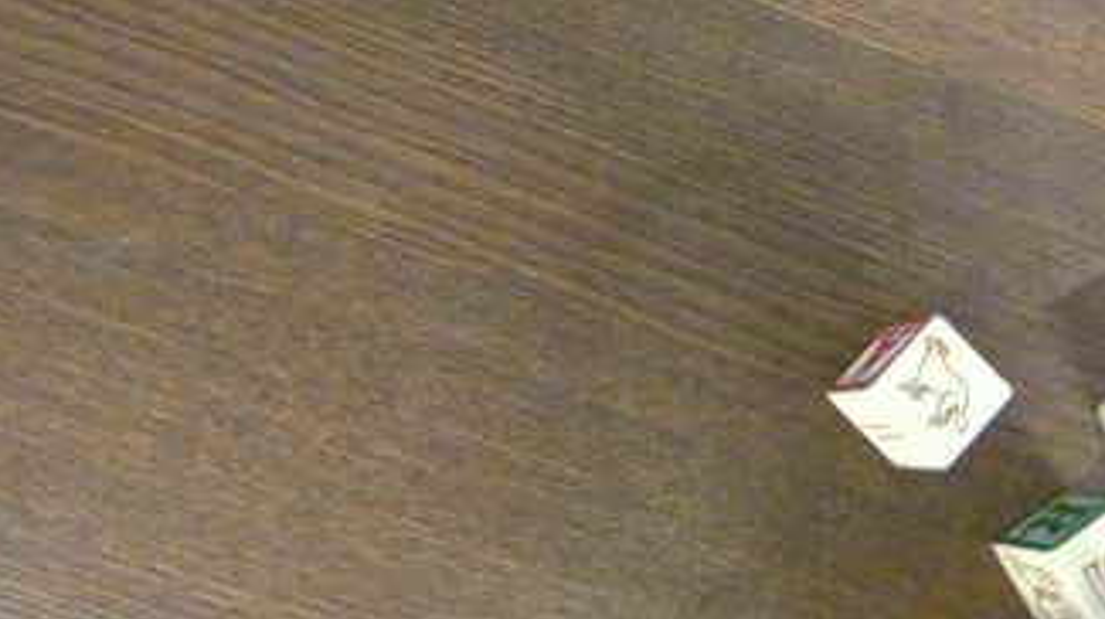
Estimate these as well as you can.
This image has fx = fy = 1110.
Q: How far away from the viewer does the block @ (923, 392) sit, in centimeters?
A: About 29.3 centimetres
Q: Width across the block @ (923, 392), please. In centimeters, please.
A: About 3.7 centimetres
